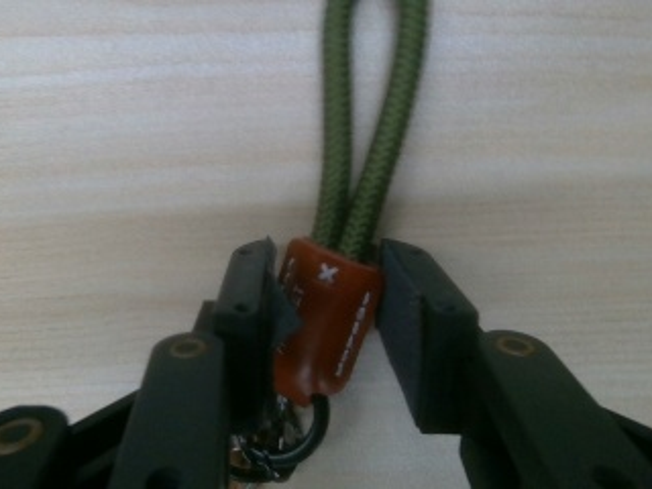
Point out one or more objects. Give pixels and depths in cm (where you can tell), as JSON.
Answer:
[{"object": "dark metal ring", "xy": [294, 432]}, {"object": "keychain", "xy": [329, 314], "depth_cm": 9.0}]

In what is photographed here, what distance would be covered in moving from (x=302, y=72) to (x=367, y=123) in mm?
21

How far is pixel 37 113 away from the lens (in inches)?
4.38

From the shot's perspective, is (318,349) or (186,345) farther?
(318,349)

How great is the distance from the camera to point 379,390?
12.9cm

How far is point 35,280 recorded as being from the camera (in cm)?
12.0

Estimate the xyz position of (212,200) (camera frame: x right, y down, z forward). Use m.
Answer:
(-0.031, -0.012, 0.117)

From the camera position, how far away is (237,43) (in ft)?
0.36

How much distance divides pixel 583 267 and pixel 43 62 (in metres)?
0.15

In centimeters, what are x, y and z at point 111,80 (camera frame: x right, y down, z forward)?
(-5.6, -4.3, 11.0)

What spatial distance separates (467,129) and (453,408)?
0.07 metres

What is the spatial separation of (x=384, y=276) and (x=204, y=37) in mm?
74

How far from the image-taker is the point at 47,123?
11.2 centimetres

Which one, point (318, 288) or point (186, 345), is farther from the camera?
point (318, 288)

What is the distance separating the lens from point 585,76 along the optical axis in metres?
0.11

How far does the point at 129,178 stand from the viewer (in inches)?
4.54

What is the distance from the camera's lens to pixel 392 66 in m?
0.11

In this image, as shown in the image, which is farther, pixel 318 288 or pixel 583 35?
pixel 583 35
